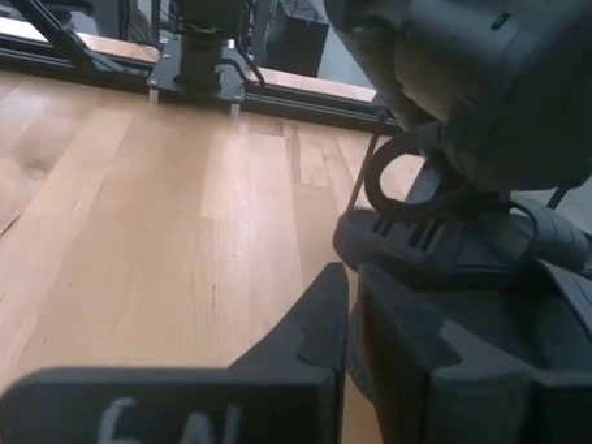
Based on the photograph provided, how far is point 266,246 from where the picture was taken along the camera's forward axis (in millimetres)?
389

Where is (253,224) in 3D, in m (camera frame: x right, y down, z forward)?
(-0.040, 0.002, 0.409)

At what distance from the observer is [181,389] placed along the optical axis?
0.117 feet

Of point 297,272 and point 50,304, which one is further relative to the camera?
point 297,272

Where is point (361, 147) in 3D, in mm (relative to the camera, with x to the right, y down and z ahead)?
(90, -102, 588)

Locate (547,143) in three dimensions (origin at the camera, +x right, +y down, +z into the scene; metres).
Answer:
(0.092, -0.029, 0.152)

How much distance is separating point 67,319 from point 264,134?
1.111 ft

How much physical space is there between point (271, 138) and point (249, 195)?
13.4 cm

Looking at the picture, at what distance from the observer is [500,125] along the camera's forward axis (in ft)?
0.450

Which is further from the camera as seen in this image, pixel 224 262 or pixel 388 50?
pixel 224 262

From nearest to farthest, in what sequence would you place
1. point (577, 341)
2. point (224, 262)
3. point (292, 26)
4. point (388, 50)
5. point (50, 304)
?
point (388, 50) → point (577, 341) → point (50, 304) → point (224, 262) → point (292, 26)

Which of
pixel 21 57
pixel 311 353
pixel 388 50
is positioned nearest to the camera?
pixel 311 353

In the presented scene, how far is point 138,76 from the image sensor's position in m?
0.560

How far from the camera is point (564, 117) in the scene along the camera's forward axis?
0.146 m

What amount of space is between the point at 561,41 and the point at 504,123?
0.093 feet

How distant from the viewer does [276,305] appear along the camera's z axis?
0.338 m

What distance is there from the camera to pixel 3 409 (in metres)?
0.037

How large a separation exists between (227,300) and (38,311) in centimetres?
12.6

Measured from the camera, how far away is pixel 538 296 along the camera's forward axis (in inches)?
10.76

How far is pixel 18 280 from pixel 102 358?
0.091 meters

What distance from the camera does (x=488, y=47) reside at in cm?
13.4

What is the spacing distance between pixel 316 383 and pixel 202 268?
0.326 metres

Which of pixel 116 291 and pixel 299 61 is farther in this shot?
pixel 299 61
